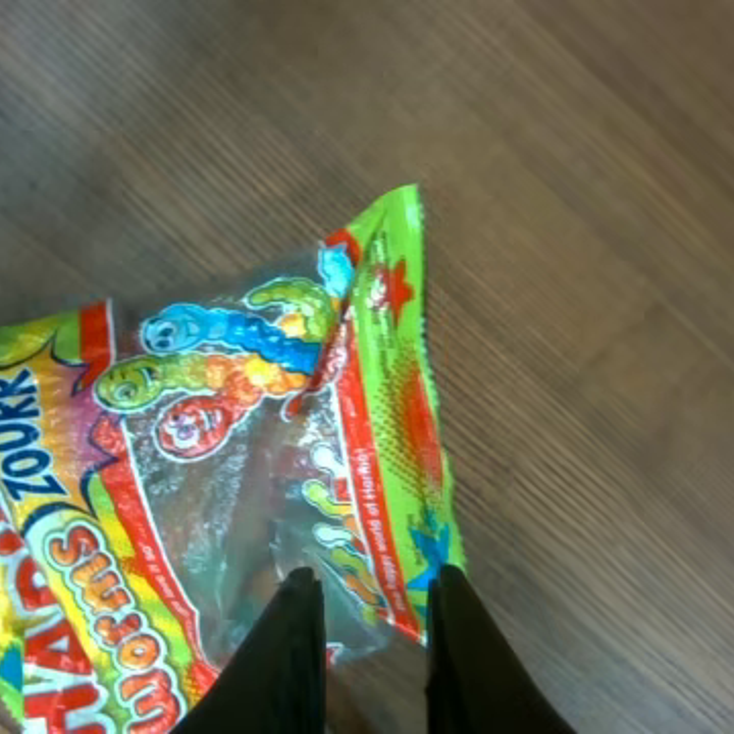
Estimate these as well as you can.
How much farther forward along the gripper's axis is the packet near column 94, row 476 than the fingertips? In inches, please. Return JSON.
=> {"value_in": 3.4}
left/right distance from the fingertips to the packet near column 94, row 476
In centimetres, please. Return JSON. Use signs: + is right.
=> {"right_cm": -8.2}
